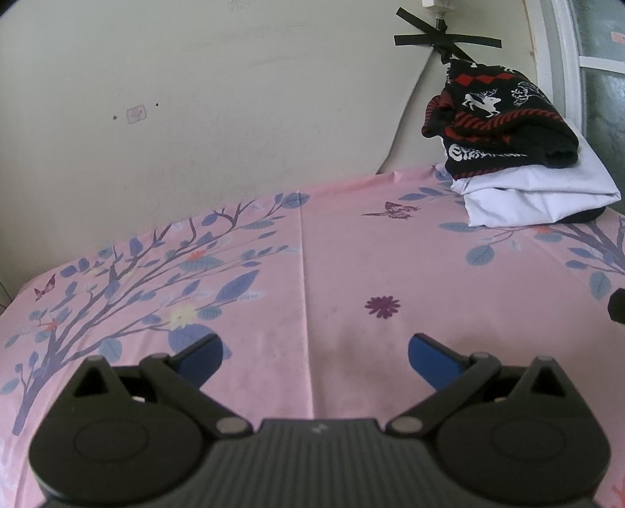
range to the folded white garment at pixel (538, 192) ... 0.260 m
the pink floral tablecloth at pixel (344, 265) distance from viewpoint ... 0.270 m
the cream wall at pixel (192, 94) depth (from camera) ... 0.360 m
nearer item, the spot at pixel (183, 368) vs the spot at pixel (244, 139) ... The spot at pixel (183, 368)
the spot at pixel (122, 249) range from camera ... 0.432 m
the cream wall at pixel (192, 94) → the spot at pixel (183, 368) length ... 0.403 m
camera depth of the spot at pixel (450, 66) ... 0.344 m
